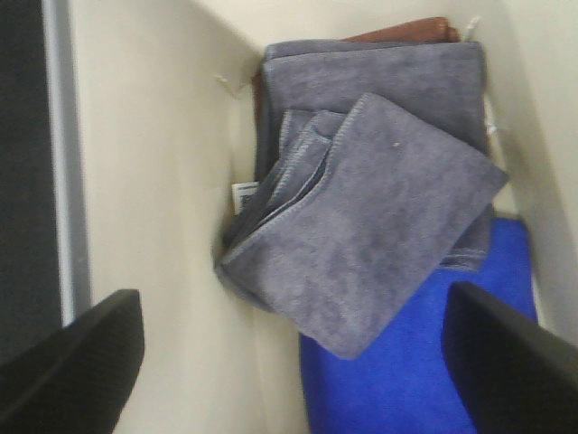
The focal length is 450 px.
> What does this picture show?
It shows folded cloths in grey, blue and reddish-brown lying in a pale container, with two dark gripper fingers at the lower edge.
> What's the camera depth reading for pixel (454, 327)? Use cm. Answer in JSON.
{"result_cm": 11.3}
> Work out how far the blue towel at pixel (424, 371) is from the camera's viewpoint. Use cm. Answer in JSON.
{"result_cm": 32.1}
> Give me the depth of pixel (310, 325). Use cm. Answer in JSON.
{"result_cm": 29.0}
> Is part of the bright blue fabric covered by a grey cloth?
Yes, it is.
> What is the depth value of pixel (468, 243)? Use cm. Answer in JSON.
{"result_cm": 31.2}
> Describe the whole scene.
A pale, high-sided container holds several pieces of cloth. Grey cloths lie partly over a bright blue one, and a bit of reddish-brown shows at the far end. Two dark, blurry gripper fingers reach in from the lower corners, and a dark area is visible on the left outside the container.
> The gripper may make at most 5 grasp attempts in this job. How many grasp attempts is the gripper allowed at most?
It is allowed at most 5 grasp attempts.
